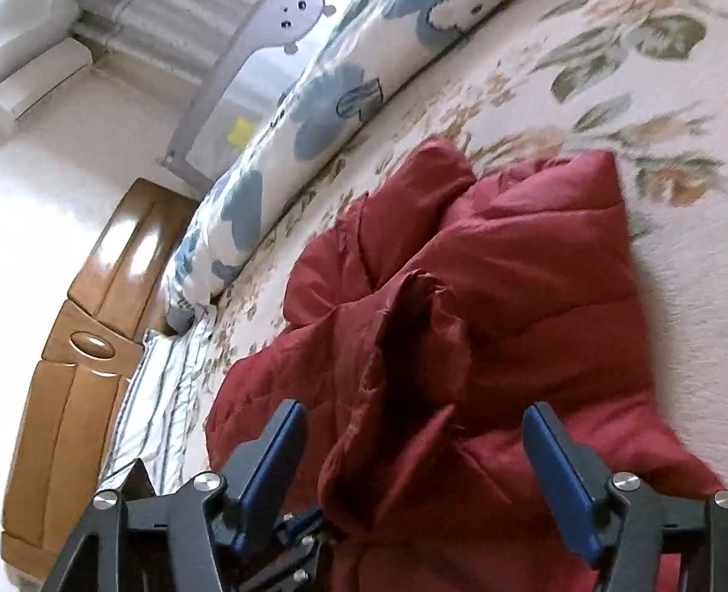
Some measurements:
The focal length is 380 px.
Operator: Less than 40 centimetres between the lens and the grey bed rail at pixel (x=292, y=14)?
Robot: No.
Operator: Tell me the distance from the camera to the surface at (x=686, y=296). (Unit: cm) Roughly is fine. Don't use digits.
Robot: Fourteen centimetres.
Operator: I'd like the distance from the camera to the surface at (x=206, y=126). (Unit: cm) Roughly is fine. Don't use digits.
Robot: One hundred forty-two centimetres.
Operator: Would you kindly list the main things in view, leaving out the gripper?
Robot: There is a puffy red padded item, a floral sheet, a long white and blue patterned cushion or roll, striped bedding, a brown wooden headboard and a grey mesh guard with a cartoon animal on it.
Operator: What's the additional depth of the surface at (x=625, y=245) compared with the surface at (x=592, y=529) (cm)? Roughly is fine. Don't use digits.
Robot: Nine centimetres.
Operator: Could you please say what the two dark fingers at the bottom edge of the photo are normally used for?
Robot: They are normally used for gripping and picking up objects.
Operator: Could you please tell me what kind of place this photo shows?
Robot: A bed in a bedroom
